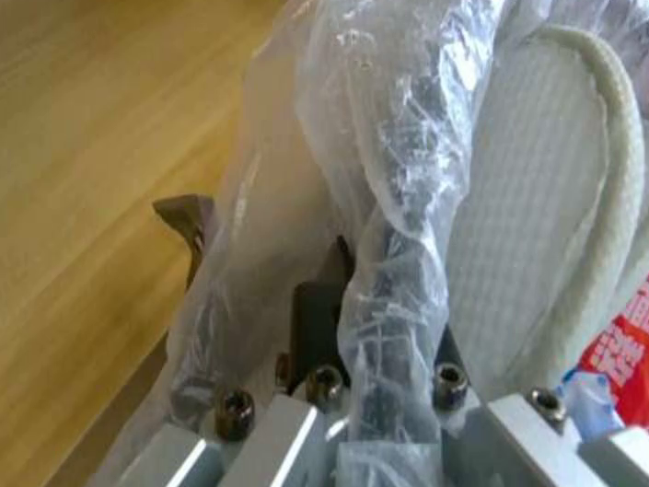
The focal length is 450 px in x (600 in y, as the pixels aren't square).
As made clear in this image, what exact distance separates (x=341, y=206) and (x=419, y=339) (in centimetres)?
4.1

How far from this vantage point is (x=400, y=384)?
4.09 inches

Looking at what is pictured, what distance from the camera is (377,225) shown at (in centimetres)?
11.5

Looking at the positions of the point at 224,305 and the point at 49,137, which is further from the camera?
the point at 49,137

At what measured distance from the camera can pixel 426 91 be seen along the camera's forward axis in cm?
11.8

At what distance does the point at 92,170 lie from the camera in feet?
0.92

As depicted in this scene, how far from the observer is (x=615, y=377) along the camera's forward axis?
169 mm

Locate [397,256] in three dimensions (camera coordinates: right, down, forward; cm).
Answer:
(1.8, 0.3, 11.2)

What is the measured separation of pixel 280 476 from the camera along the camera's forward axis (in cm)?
7.7

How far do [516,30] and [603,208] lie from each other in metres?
0.05

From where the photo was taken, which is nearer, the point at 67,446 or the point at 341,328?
the point at 341,328

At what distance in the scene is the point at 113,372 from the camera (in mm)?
234

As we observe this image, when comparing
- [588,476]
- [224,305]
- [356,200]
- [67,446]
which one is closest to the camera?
[588,476]

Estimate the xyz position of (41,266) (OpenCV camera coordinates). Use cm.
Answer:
(-15.7, 1.0, 24.4)

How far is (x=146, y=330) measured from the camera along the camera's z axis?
0.25 m

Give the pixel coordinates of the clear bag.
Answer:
(389, 220)

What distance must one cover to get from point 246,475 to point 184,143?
266mm

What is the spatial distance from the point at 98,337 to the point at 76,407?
0.03 metres
